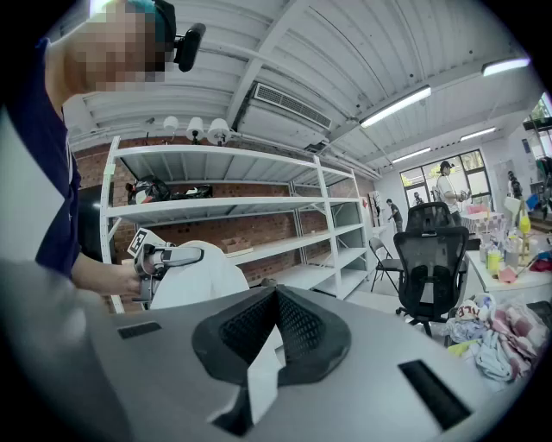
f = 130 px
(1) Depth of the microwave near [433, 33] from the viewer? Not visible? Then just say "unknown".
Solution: unknown
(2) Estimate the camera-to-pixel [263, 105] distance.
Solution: 4.1 feet or so.
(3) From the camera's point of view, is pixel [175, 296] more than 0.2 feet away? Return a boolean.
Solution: true
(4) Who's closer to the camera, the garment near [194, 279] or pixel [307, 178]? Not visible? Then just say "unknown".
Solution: Closer: the garment near [194, 279]
